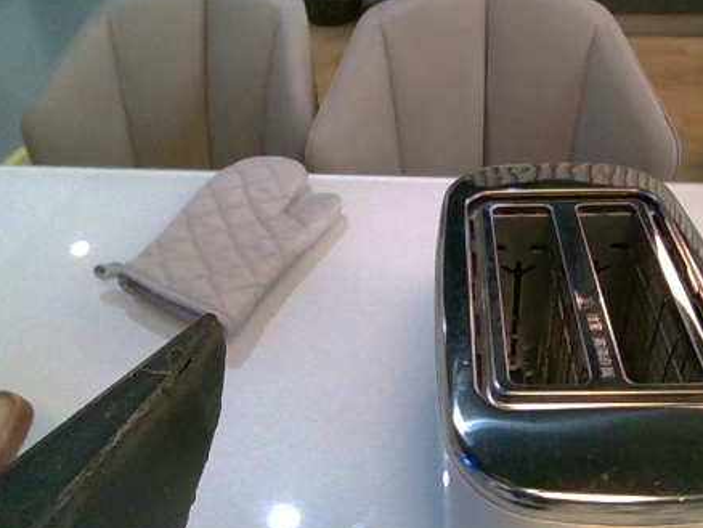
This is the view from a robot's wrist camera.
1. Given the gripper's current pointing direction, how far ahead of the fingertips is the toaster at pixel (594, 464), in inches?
3.6 inches
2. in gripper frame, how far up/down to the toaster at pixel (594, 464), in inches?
Down 5.8 inches
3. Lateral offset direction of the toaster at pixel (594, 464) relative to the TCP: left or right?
Right
